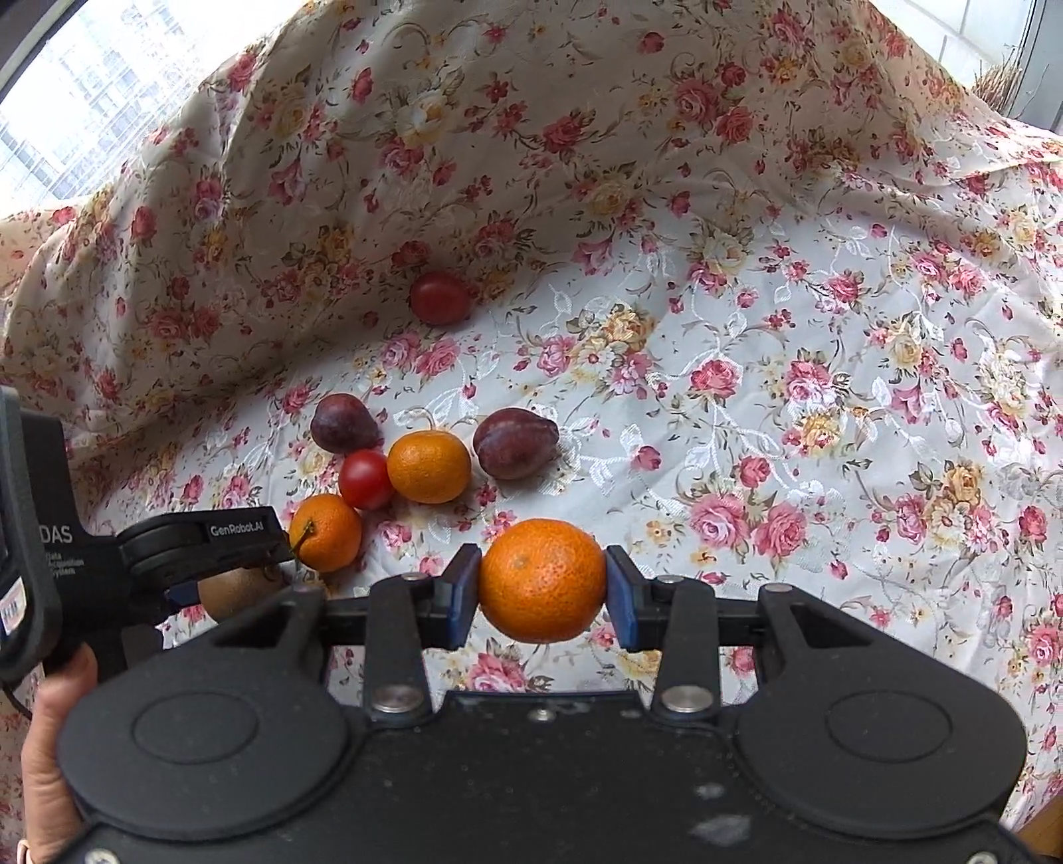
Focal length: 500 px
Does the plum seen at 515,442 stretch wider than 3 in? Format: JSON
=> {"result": false}
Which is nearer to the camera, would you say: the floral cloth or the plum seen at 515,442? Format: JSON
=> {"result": "plum"}
